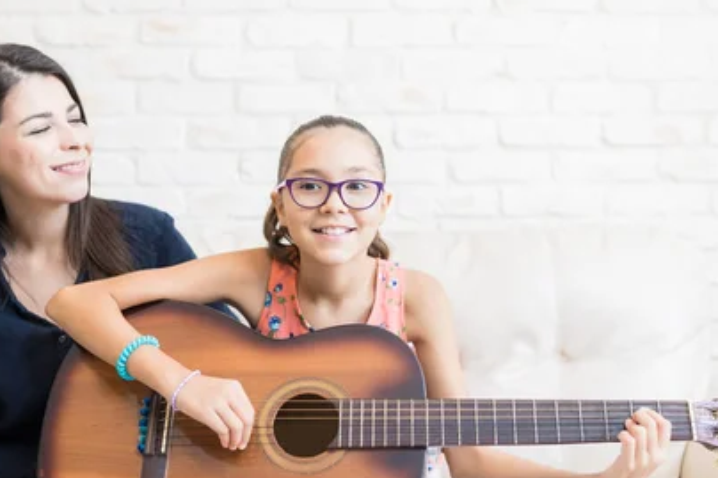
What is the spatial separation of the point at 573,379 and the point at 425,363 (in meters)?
0.38

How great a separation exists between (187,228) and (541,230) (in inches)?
32.4

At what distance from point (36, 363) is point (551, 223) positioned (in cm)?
122

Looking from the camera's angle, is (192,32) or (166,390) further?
(192,32)

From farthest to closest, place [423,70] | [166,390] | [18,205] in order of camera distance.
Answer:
1. [423,70]
2. [18,205]
3. [166,390]

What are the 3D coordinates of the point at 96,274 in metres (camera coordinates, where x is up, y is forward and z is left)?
(-0.06, 1.88, 0.45)

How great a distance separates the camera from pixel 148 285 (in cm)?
171

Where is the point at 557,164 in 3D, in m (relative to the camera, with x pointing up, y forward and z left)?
(0.17, 2.48, -0.45)

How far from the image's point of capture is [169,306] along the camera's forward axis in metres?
1.70

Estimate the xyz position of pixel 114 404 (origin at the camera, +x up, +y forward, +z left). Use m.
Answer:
(-0.25, 1.62, 0.36)

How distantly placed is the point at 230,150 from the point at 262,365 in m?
0.96

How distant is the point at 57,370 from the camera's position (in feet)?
5.81

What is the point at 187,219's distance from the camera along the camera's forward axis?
98.0 inches

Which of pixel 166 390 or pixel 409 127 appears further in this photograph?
pixel 409 127

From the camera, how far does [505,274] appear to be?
207 cm

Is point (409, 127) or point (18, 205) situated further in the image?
point (409, 127)

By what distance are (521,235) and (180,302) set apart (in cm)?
74

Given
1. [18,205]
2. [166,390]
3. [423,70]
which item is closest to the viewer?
[166,390]

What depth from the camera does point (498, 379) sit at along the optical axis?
2.02 metres

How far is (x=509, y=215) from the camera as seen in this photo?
8.16 ft

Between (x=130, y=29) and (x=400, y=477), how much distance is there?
4.53ft

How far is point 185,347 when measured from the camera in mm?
1654

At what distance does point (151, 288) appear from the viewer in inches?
67.4
